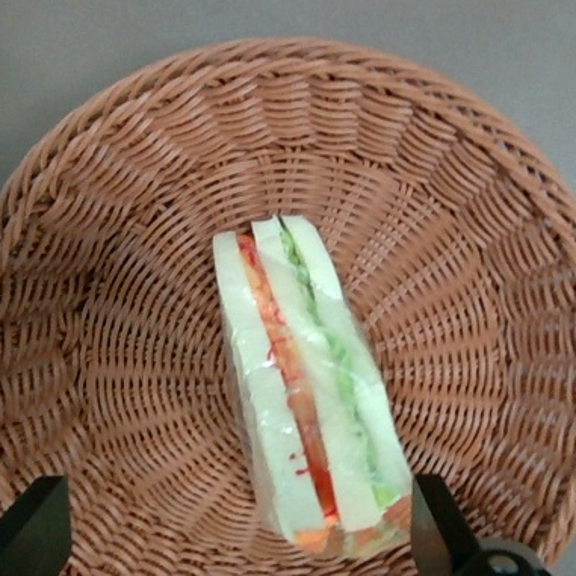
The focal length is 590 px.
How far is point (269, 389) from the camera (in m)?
0.215
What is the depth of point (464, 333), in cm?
29.3
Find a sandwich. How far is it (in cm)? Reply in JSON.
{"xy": [328, 464], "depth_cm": 19.3}
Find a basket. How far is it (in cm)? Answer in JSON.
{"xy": [89, 380], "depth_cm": 29.8}
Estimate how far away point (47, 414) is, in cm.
28.5
